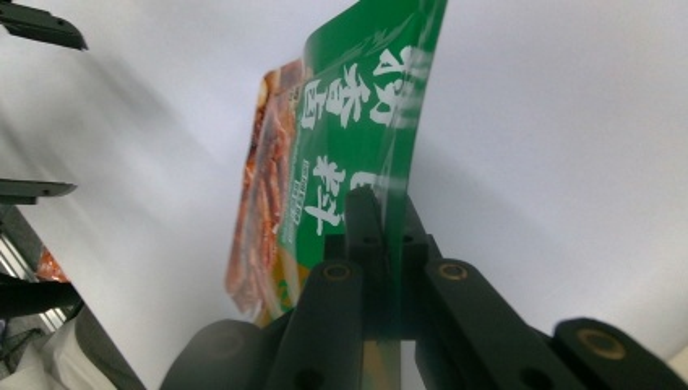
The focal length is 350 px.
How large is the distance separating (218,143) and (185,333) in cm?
14.6

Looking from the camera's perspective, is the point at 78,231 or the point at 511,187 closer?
the point at 511,187

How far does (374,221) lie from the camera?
9.4 centimetres

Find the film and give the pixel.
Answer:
(357,137)

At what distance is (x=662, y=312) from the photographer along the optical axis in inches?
7.37

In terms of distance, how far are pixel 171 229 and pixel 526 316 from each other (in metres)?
0.254

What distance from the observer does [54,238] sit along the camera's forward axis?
0.309m

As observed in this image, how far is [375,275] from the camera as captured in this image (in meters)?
0.084

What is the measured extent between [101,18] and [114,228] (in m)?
0.177

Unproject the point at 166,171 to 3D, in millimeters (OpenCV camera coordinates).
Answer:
(-139, -18, 276)

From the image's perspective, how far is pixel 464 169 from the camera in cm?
21.5

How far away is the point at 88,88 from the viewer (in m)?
0.300

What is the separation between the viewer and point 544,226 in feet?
0.665

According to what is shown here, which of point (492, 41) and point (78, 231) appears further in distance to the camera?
point (78, 231)

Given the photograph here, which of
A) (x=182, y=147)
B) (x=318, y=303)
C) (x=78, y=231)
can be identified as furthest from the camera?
(x=78, y=231)

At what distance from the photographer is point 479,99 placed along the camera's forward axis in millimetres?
213

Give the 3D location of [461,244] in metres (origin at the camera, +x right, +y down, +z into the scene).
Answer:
(0.072, 0.030, 0.214)

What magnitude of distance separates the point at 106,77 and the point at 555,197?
349mm
